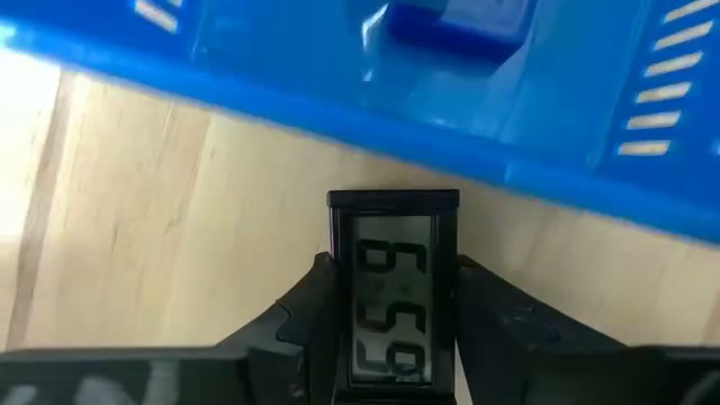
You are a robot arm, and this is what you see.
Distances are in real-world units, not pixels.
straight-line distance the point at [199, 125] to the point at [610, 258] - 13.0 centimeters
lens-to-point at [81, 288] distance - 11.8 centimeters
measured depth of the point at [663, 323] - 10.9 centimeters
distance from camera to the point at [199, 125] - 11.0 centimeters
measured depth of the point at [200, 163] - 11.1 centimeters
the point at [610, 258] camera depth - 10.8 centimeters
lens-to-point at [6, 271] distance - 11.9 centimeters
lens-to-point at [160, 221] distance - 11.4 centimeters
